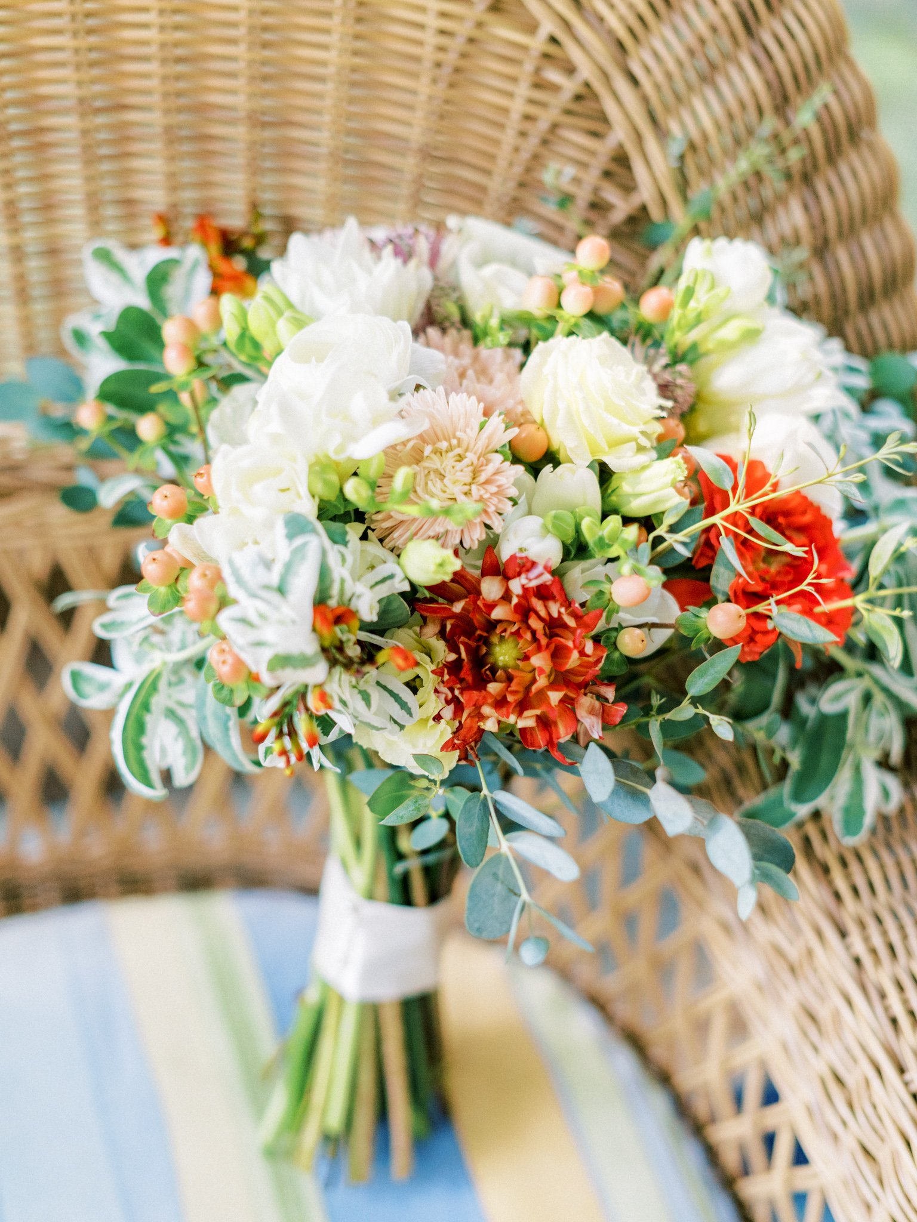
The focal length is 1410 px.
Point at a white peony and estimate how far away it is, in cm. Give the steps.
Location: (344, 388)
Edge pixels: (248, 434), (431, 348)
Size in the image = √((431 - 248)² + (434 - 348)²) = 202 px
Physical size ≈ 7.6 cm
Depth = focal length · physical size / size in the image = 1410 · 7.6 / 202 = 53.0 cm
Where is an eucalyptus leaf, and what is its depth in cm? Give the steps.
Location: (492, 898)
Edge pixels: (485, 937), (501, 853)
Size in the image = √((501 - 485)² + (937 - 853)²) = 86 px
Physical size ≈ 3.5 cm
Depth = focal length · physical size / size in the image = 1410 · 3.5 / 86 = 57.4 cm
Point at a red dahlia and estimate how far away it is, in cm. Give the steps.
Location: (517, 657)
Edge pixels: (456, 574), (581, 741)
Size in the image = √((581 - 456)² + (741 - 574)²) = 209 px
Physical size ≈ 7.9 cm
Depth = focal length · physical size / size in the image = 1410 · 7.9 / 209 = 53.3 cm
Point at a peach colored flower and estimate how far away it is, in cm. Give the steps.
Location: (449, 471)
Edge pixels: (427, 538), (472, 396)
Size in the image = √((472 - 427)² + (538 - 396)²) = 149 px
Physical size ≈ 5.7 cm
Depth = focal length · physical size / size in the image = 1410 · 5.7 / 149 = 53.9 cm
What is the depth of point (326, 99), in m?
0.754
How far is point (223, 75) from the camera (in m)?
0.746
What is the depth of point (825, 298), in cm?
79.0
